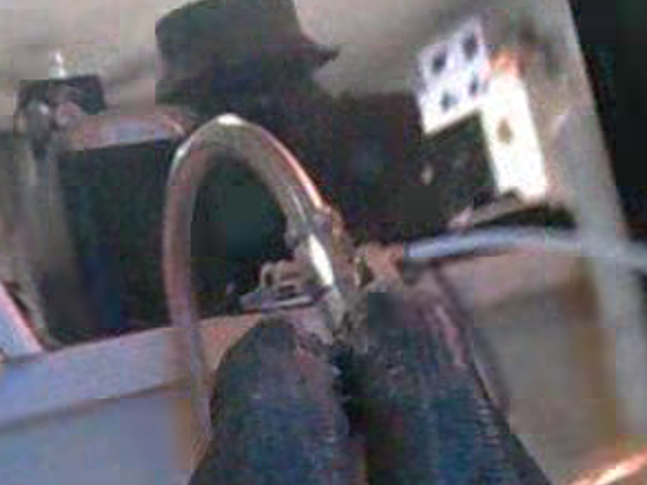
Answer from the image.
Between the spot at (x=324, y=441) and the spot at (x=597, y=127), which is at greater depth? the spot at (x=597, y=127)
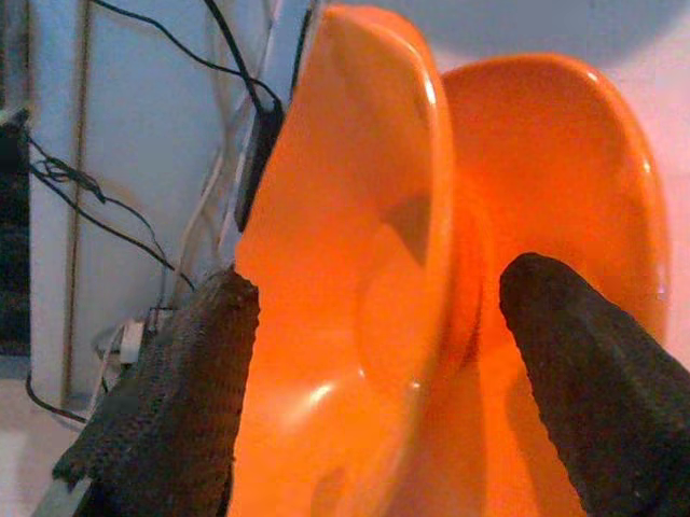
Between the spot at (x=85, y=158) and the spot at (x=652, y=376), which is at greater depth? the spot at (x=85, y=158)
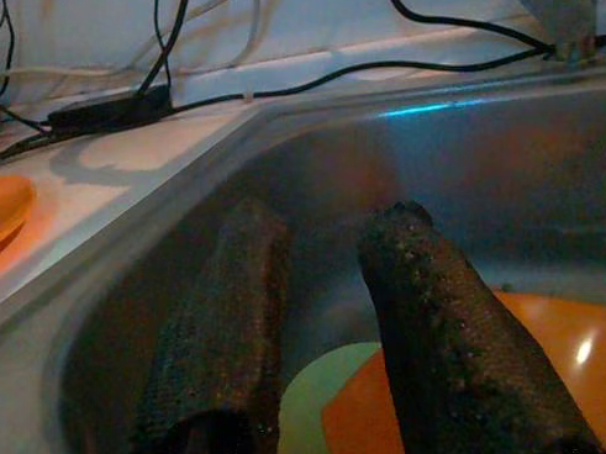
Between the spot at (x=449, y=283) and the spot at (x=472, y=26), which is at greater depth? the spot at (x=472, y=26)
